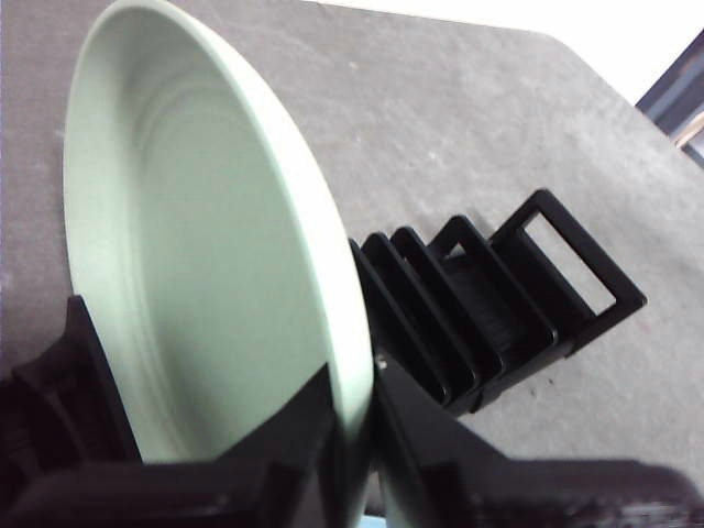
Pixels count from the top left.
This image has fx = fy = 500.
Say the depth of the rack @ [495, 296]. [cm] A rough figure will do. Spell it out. thirty-three centimetres
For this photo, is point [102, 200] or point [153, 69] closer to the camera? point [153, 69]
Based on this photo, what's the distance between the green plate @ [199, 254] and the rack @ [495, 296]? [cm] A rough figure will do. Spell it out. twenty-one centimetres
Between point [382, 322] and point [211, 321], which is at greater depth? point [382, 322]
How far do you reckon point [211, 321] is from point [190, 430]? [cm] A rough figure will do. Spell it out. six centimetres
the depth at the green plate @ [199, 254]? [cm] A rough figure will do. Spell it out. nineteen centimetres
